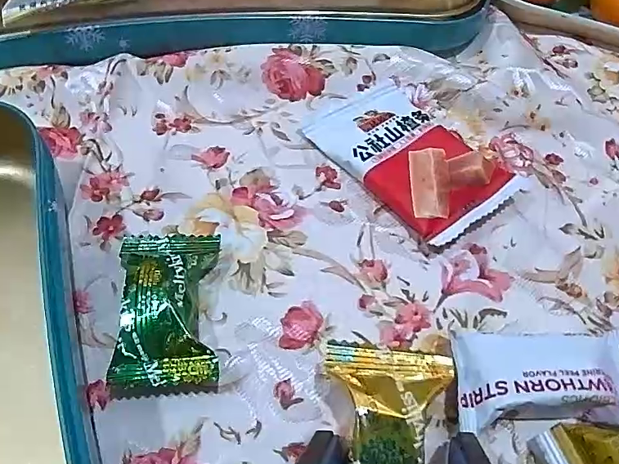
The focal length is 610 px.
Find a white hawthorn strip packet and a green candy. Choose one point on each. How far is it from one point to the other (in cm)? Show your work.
White hawthorn strip packet: pixel (547, 385), depth ≈ 17.3 cm
Green candy: pixel (163, 316), depth ≈ 16.6 cm
Gap across the image ≈ 11.3 cm
Depth gap = 17.3 − 16.6 = 0.7 cm
Straight-line distance = √(gap across the image² + depth gap²) = √(11.3² + 0.7²) = 11.3 cm
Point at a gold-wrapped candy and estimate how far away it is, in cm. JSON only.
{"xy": [392, 426], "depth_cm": 15.5}
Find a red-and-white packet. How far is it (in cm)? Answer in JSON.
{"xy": [424, 165], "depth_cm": 22.0}
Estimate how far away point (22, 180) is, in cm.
19.3
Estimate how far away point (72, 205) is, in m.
0.198
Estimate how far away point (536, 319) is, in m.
0.203
